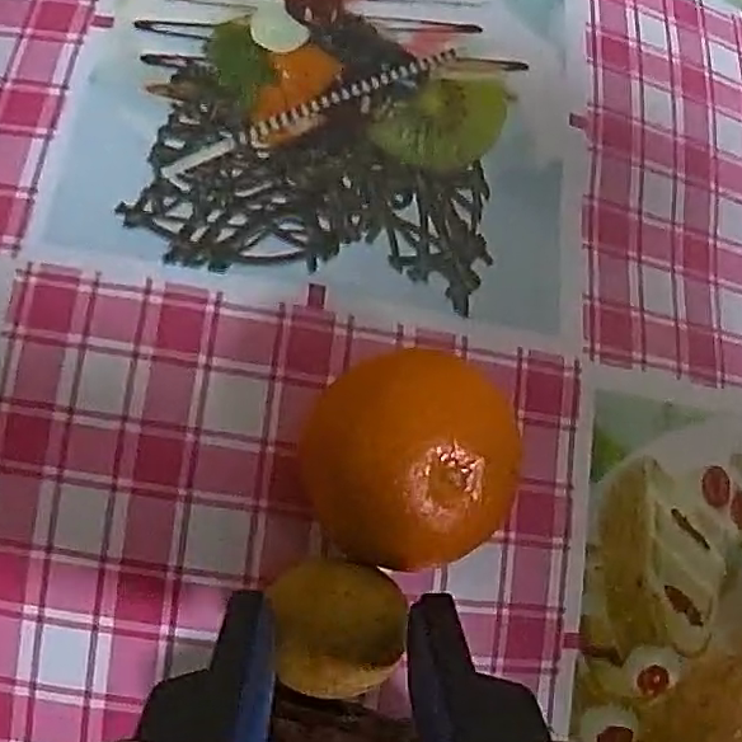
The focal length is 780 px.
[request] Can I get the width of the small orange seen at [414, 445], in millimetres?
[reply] Around 38 millimetres across.
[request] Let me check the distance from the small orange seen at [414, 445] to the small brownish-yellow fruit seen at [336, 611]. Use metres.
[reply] approx 0.031 metres
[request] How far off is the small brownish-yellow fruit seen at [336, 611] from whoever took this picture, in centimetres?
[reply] Somewhere near 12.7 centimetres.
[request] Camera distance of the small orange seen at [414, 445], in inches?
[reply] Somewhere near 4.9 inches.
